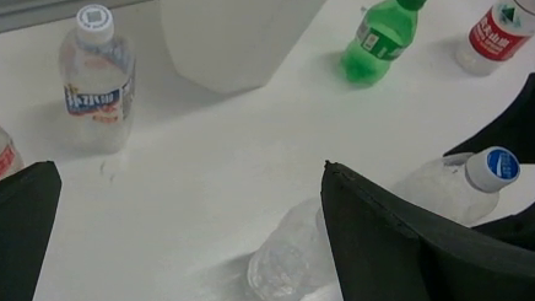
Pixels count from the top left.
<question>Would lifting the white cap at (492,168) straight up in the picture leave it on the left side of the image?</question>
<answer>no</answer>
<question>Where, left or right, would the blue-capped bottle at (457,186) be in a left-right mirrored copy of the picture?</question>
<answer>left</answer>
